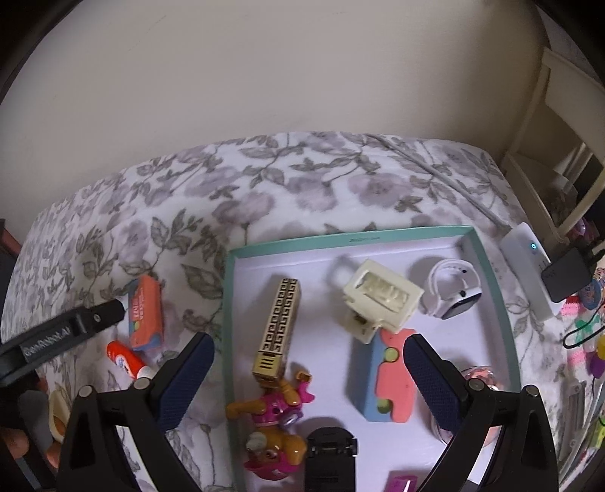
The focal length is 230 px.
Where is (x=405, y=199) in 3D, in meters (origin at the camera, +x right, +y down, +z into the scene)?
(0.109, -0.074, 0.233)

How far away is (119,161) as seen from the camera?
1.052 ft

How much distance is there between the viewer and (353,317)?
0.154 metres

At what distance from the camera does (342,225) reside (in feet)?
0.731

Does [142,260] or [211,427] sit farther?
[142,260]

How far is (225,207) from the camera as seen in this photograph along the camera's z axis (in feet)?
0.796

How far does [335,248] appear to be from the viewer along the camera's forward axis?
19.5 cm

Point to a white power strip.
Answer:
[529,273]

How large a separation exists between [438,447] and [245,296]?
0.684ft

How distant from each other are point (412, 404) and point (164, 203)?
1.113 ft

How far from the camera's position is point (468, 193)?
234mm

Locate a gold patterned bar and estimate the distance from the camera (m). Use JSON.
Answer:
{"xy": [280, 325], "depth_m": 0.146}

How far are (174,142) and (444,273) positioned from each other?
43.8 cm

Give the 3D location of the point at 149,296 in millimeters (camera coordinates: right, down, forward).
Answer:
(-145, 27, 179)

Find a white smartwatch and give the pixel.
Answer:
(453, 291)

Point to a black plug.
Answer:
(567, 273)

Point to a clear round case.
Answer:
(482, 375)

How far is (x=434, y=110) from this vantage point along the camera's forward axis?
0.891ft

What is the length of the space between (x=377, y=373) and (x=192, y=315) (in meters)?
0.160

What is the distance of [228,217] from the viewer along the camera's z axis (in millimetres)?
236

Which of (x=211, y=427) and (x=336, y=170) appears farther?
(x=336, y=170)

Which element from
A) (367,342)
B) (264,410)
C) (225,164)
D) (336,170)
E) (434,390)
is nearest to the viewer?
(434,390)
